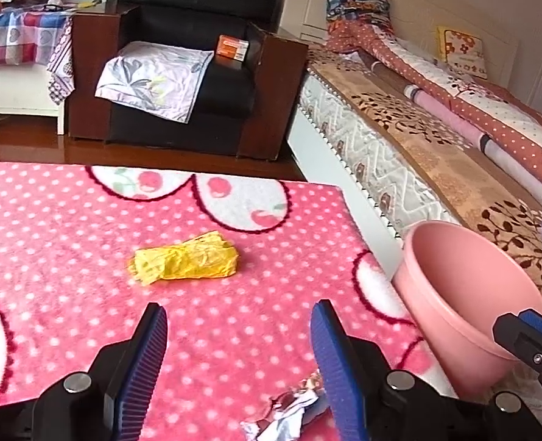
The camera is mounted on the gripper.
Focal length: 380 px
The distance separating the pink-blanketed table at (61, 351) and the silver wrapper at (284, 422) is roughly 162 mm.
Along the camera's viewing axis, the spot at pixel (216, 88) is 1364 mm out.
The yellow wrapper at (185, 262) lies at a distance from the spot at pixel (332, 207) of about 224 mm.
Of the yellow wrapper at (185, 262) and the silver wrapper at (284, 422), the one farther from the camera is the yellow wrapper.
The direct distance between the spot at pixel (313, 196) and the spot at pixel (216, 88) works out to 1034 mm.
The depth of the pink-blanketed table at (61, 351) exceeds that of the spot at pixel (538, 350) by 74 mm.
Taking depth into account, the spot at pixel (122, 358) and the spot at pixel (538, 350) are 194 mm apart.
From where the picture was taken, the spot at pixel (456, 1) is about 1865 mm away.
